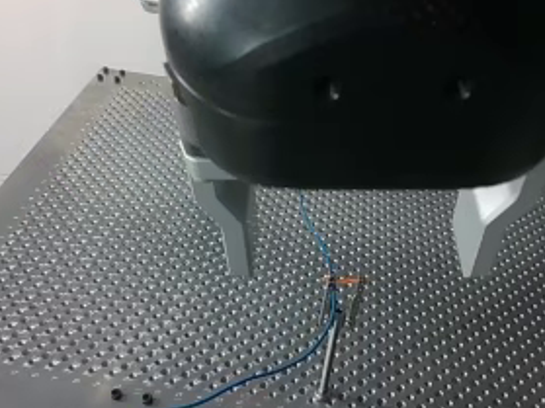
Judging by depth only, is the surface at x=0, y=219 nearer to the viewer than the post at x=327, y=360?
No
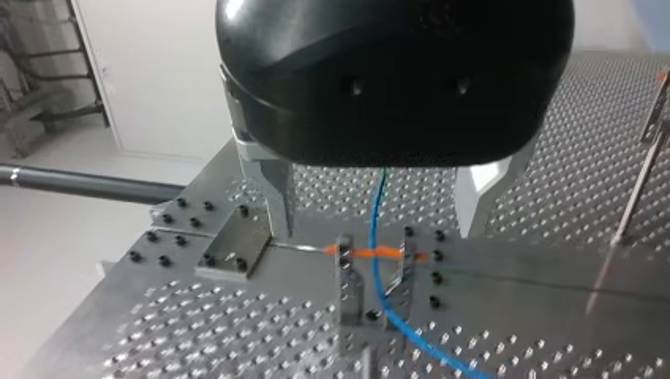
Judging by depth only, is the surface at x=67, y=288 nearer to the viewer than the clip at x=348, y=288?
No
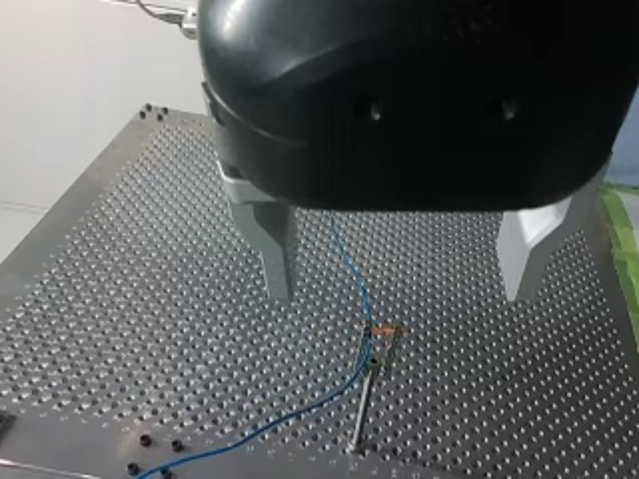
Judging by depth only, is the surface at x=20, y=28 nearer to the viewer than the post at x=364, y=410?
No
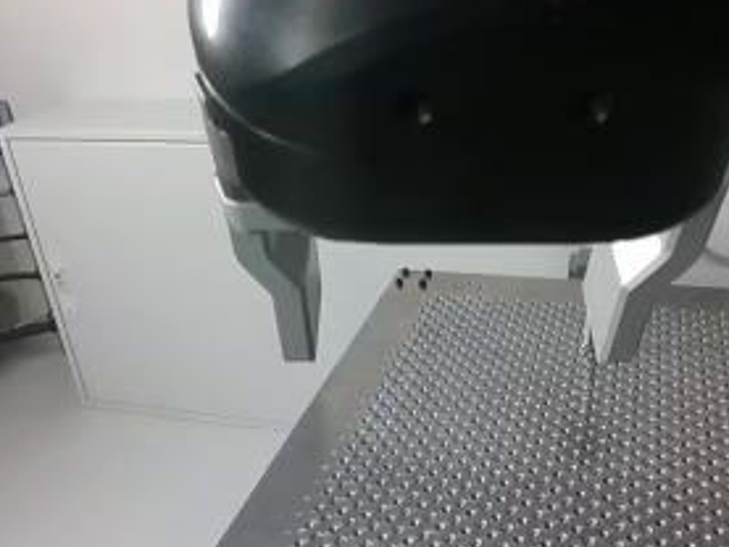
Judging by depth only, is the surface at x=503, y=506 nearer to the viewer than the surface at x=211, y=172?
Yes
